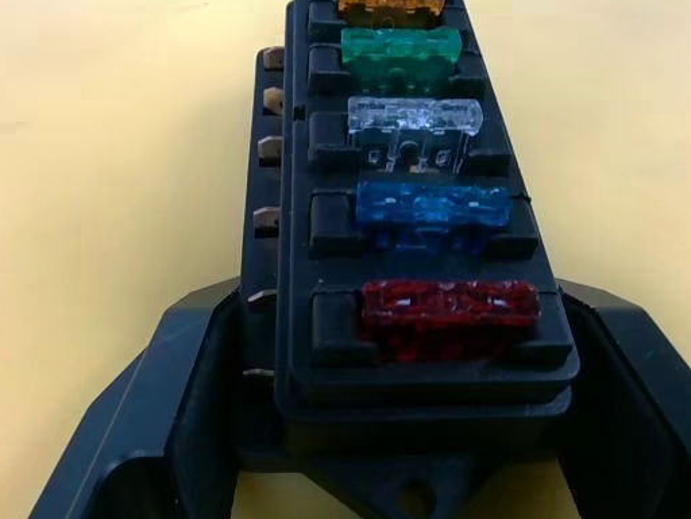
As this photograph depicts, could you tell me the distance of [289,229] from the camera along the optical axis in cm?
8.1

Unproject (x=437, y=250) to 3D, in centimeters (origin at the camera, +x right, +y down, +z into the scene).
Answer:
(1.3, -0.1, 7.8)

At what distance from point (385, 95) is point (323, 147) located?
0.024m

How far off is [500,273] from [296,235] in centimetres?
3.0

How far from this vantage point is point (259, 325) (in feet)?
0.262

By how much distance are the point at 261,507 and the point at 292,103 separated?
0.070 m

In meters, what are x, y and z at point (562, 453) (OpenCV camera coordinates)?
(0.032, 0.028, 0.078)

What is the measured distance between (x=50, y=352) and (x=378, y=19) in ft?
0.287

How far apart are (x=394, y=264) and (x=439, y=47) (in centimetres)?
4.7

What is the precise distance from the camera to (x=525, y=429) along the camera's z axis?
0.231ft

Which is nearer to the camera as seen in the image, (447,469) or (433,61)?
(447,469)

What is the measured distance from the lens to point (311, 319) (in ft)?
0.216

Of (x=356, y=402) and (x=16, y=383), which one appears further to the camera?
(x=16, y=383)

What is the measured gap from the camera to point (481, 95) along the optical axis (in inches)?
3.96

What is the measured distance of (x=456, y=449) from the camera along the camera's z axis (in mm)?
72

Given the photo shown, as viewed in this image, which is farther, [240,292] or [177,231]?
[177,231]

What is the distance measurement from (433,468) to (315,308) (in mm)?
28

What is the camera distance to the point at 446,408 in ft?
0.223

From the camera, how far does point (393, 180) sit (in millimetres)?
87

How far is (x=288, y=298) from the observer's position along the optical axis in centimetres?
7.2

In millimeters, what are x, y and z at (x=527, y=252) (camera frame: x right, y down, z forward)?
(27, -1, 78)
